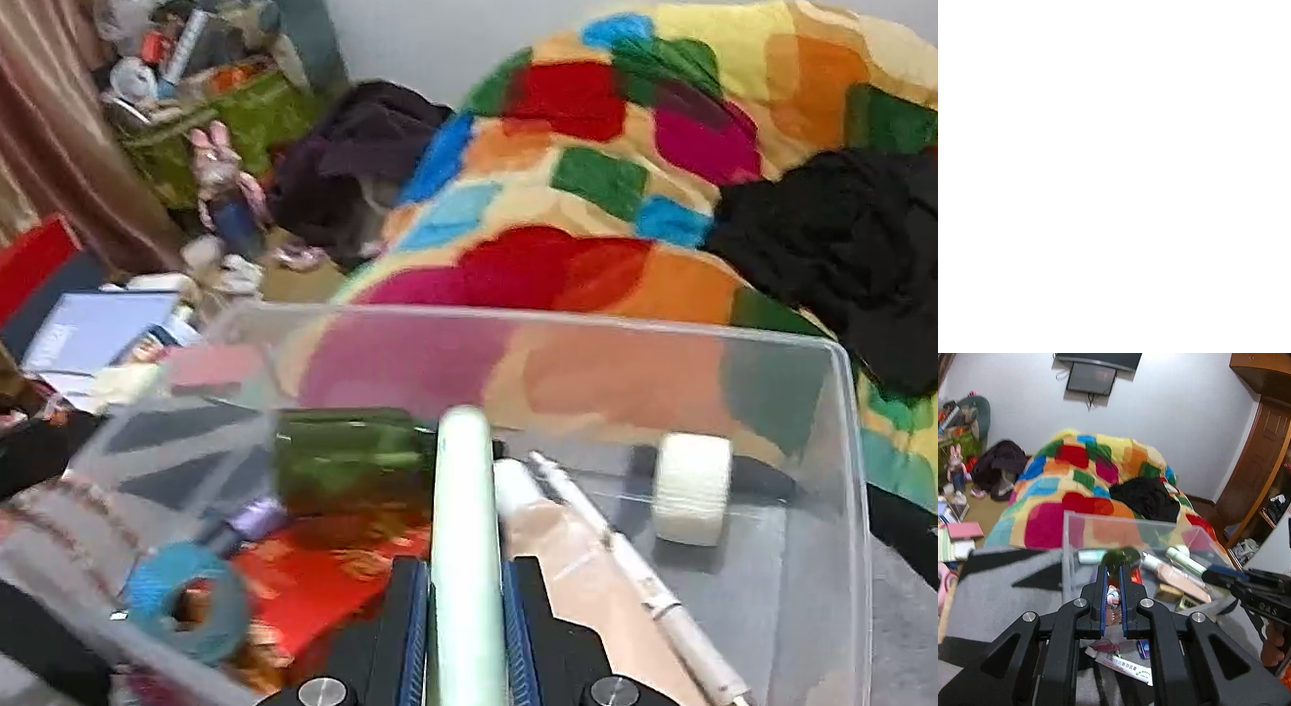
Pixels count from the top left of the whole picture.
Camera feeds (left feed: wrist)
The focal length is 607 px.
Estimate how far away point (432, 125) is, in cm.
96.2
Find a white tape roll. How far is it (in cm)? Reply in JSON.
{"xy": [692, 490], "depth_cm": 18.9}
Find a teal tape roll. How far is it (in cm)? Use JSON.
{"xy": [188, 603], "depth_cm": 16.9}
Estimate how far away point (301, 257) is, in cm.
101.0
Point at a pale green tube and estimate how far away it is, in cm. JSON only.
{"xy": [468, 562], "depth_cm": 12.7}
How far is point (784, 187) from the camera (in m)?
0.527
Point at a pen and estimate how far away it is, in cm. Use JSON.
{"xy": [656, 592], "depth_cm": 18.7}
